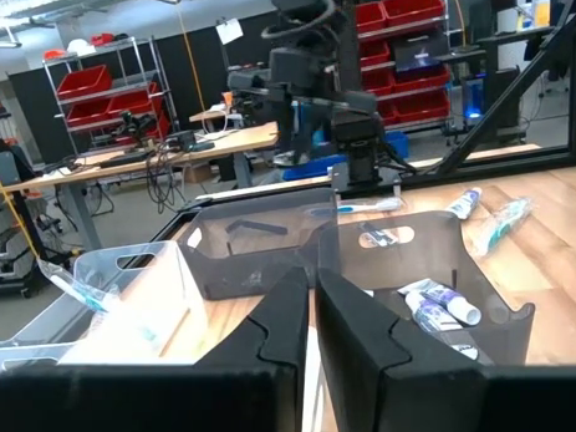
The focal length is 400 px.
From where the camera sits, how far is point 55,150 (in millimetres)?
4967

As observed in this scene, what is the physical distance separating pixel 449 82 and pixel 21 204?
387.2 centimetres

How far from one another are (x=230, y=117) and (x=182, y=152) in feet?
2.296

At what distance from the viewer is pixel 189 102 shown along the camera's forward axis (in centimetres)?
468.6

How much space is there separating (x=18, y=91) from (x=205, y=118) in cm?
263.0

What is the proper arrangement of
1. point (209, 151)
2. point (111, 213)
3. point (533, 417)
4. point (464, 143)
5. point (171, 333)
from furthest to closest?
point (111, 213) > point (209, 151) > point (464, 143) > point (171, 333) > point (533, 417)

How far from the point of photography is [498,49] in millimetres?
3526

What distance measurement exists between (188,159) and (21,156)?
1128 millimetres

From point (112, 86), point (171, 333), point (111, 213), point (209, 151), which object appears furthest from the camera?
point (112, 86)

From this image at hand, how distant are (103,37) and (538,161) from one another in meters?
5.083

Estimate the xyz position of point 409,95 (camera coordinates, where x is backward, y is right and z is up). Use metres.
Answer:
(-4.176, 1.248, 1.238)

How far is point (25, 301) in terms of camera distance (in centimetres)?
256.5

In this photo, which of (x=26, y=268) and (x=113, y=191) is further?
(x=113, y=191)

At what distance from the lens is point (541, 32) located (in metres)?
3.267

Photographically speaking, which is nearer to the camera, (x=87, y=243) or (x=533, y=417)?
(x=533, y=417)

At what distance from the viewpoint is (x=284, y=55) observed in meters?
0.463

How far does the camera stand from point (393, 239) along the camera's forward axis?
0.427m

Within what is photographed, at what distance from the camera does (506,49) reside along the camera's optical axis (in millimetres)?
3587

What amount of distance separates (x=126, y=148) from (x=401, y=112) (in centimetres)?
292.1

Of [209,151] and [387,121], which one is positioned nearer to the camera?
[209,151]

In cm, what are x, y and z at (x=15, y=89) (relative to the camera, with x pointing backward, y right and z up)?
(-483.5, -336.7, 156.9)

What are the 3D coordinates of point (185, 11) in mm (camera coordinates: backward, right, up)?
(-4550, -1165, 2326)

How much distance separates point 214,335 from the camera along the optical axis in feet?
1.363
